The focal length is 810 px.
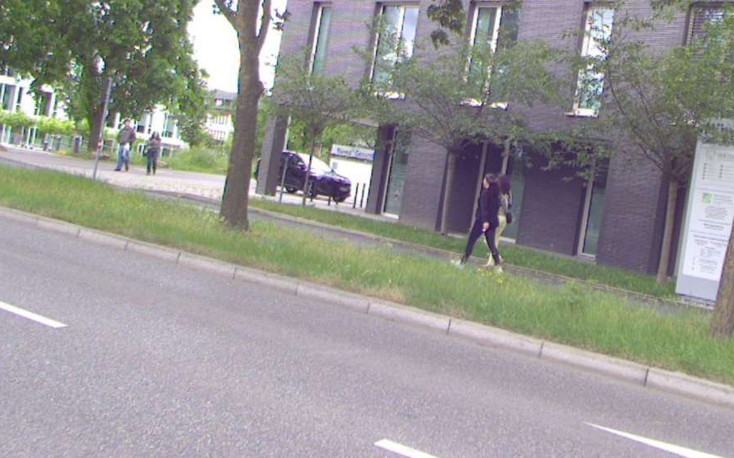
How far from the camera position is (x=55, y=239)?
11362mm

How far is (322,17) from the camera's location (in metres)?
26.1

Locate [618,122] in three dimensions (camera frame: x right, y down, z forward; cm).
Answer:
(514, -209, 1605)

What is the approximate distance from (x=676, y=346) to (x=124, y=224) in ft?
26.8

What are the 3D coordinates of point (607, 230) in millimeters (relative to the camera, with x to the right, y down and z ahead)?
(5657, 45, 18609)

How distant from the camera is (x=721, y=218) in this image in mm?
12877

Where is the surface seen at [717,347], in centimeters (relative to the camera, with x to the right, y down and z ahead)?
(333, 109, 746)

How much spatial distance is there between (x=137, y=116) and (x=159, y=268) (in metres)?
28.3

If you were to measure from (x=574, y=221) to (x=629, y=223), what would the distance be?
2.61m

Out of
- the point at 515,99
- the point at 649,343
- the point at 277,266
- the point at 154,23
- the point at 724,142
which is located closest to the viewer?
the point at 649,343

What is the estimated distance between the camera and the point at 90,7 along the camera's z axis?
3437 centimetres

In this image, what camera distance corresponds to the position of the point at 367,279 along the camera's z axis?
960 cm

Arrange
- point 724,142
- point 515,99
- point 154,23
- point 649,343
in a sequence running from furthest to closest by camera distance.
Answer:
1. point 154,23
2. point 515,99
3. point 724,142
4. point 649,343

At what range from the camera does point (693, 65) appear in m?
14.6

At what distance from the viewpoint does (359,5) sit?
80.3ft

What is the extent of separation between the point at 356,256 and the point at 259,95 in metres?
3.06

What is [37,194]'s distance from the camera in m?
15.0

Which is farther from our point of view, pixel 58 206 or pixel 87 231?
pixel 58 206

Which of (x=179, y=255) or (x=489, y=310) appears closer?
(x=489, y=310)

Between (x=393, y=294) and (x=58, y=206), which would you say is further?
(x=58, y=206)

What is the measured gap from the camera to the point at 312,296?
901 cm

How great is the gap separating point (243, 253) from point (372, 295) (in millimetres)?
2126

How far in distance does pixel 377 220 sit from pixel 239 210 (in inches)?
333
